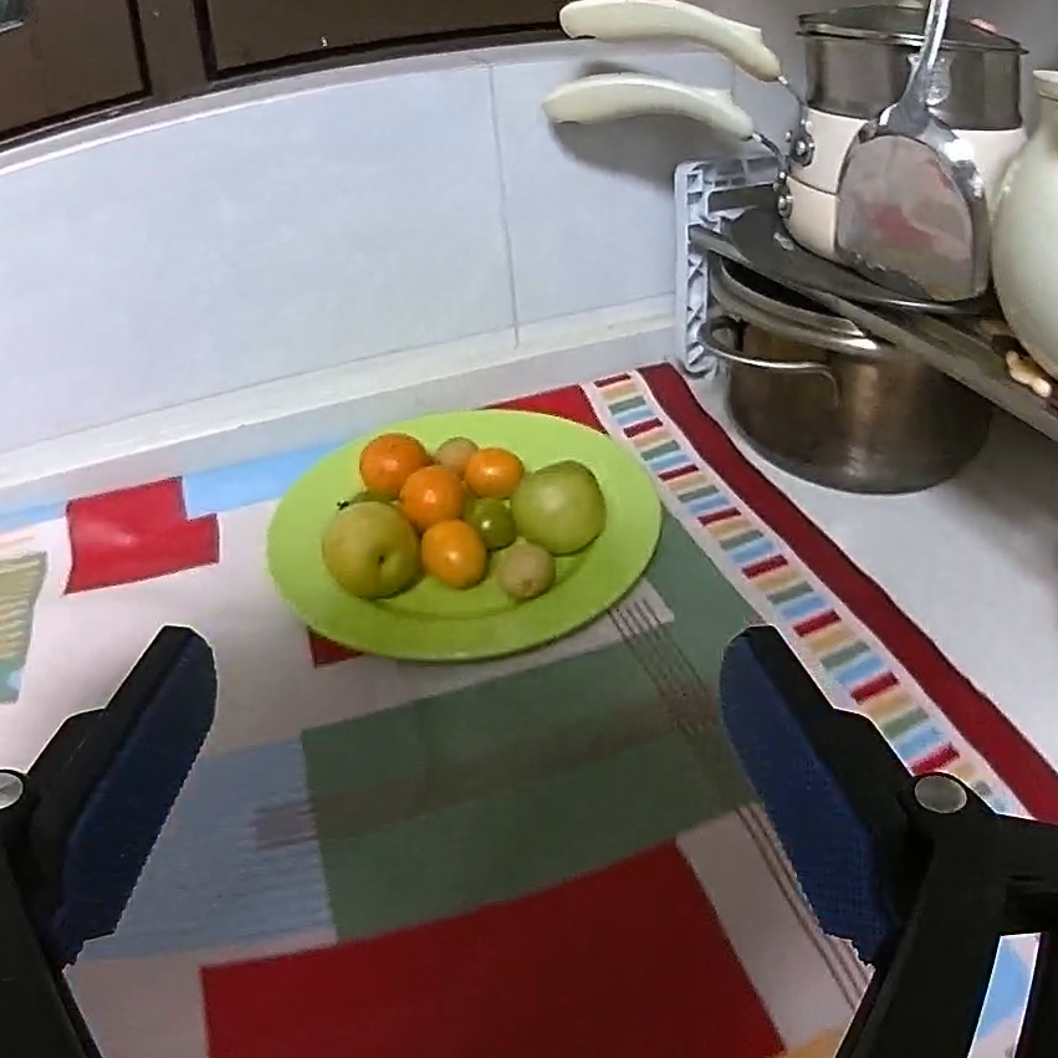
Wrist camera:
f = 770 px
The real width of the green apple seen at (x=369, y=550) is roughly 49 mm.
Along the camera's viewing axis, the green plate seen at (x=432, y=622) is 371 mm out.
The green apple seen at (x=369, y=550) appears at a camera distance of 375 mm.
